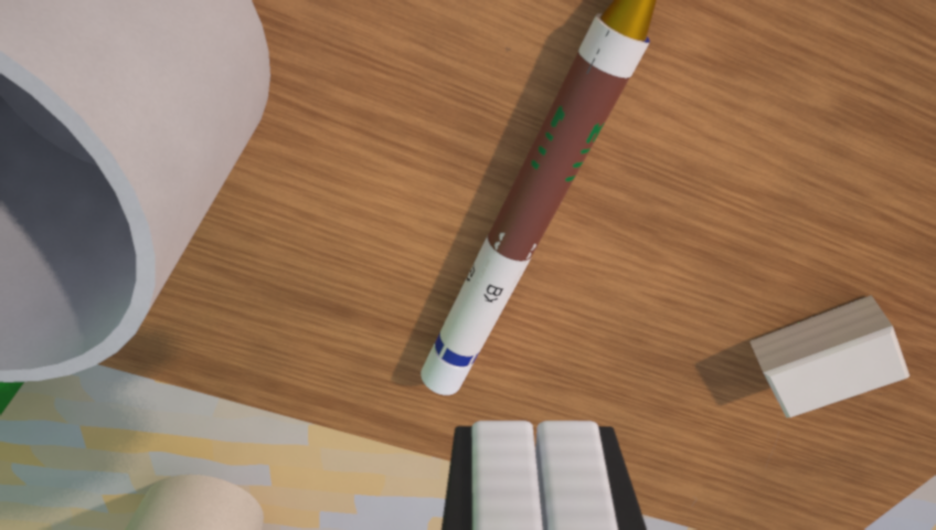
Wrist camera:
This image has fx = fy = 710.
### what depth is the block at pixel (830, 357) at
Looks like 8.0 inches.

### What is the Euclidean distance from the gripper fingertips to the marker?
Distance is 3.4 inches.

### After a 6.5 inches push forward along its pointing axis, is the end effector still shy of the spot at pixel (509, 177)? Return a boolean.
False

